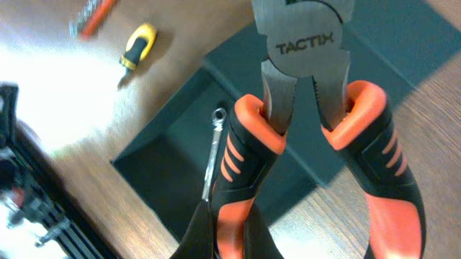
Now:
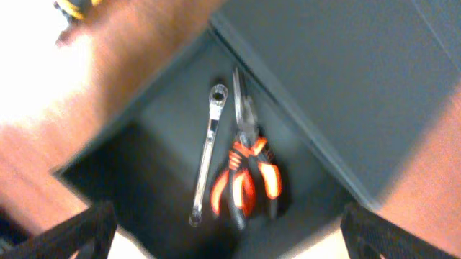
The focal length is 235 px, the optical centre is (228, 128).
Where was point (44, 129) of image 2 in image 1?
[106, 142]
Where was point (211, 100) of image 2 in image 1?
[214, 118]
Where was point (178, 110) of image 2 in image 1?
[192, 126]
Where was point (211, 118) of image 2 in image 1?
[215, 131]
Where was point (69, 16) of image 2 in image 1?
[126, 69]
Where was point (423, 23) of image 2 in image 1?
[371, 54]
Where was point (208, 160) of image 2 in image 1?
[213, 163]
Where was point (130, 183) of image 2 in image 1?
[158, 179]
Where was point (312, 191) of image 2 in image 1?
[295, 188]
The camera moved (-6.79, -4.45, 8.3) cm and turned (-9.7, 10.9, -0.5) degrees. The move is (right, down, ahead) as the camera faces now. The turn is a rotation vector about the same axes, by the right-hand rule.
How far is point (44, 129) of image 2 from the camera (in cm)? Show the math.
Match in image 1: (106, 142)
Lens distortion: small
With the camera's turn undone = (106, 142) rotated by (9.7, -10.9, 0.5) degrees = (41, 100)
Disparity in y = 100 - 129 = -29 px
Pixels from centre = 100 - 128 = -28 px
Depth = (focal length * move down - pixels from centre * move ahead) / disparity = (235 * (-4.45) - (-28) * 8.3) / (-29) = (-1045.75 - (-232.4)) / (-29) = -813.35 / (-29) = 28.0 cm
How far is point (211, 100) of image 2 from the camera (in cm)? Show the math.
Match in image 1: (214, 118)
Lens distortion: small
With the camera's turn undone = (214, 118) rotated by (9.7, -10.9, 0.5) degrees = (167, 76)
Disparity in x = 167 - 211 = -44 px
Pixels from centre = 167 - 228 = -61 px
Depth = (focal length * move right - pixels from centre * move ahead) / disparity = (235 * (-6.79) - (-61) * 8.3) / (-44) = (-1595.65 - (-506.3)) / (-44) = -1089.35 / (-44) = 24.8 cm
